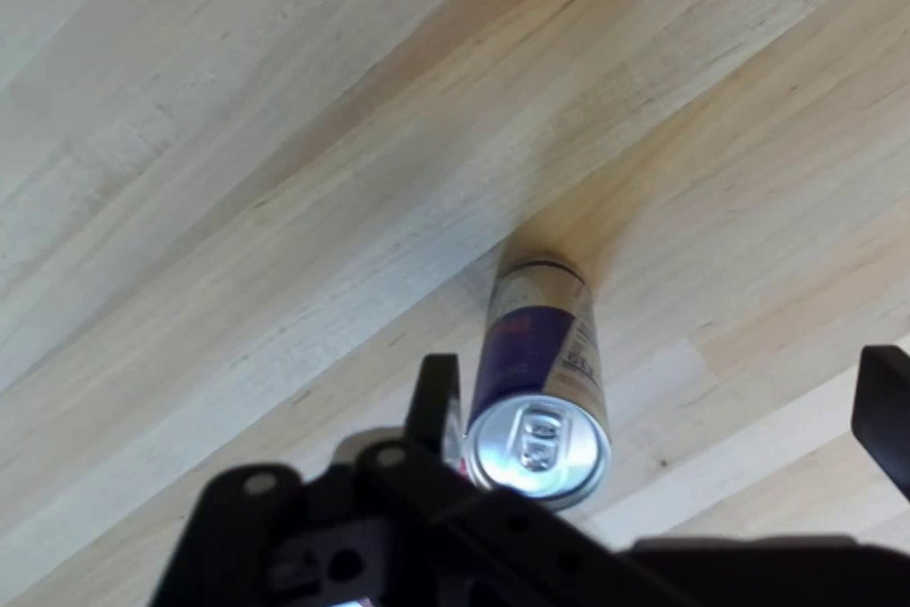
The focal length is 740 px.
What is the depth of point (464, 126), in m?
0.350
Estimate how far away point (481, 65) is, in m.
0.339
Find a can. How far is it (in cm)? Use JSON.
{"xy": [535, 372], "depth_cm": 26.4}
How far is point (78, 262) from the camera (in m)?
0.388
